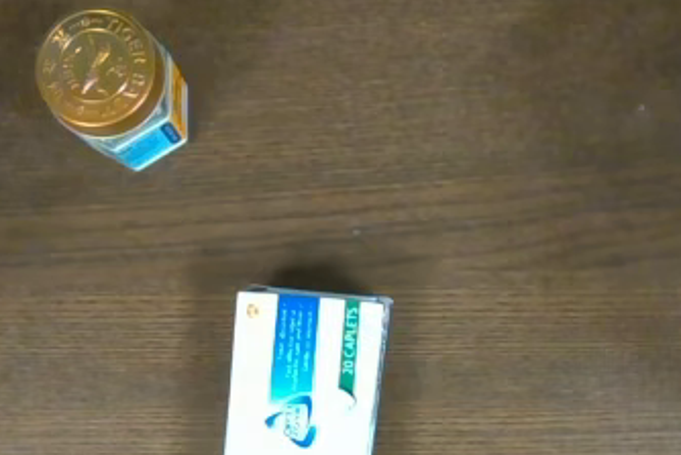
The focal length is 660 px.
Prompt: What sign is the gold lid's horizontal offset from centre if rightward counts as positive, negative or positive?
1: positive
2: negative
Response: 2

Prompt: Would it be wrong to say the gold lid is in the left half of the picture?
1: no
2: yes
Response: 1

